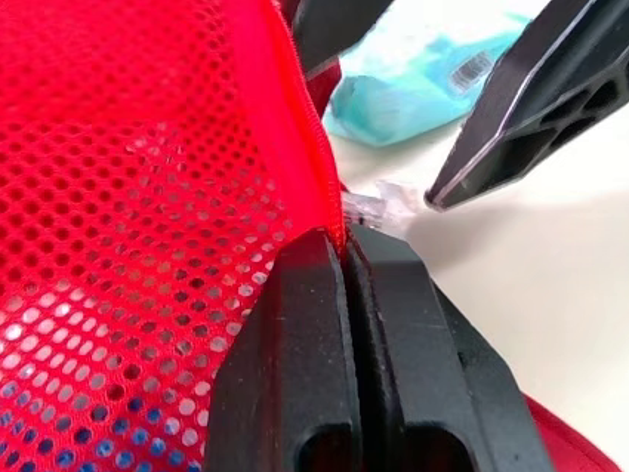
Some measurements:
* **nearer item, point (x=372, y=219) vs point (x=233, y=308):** Point (x=233, y=308).
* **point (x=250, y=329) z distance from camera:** 7 cm.
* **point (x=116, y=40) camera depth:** 14 cm.
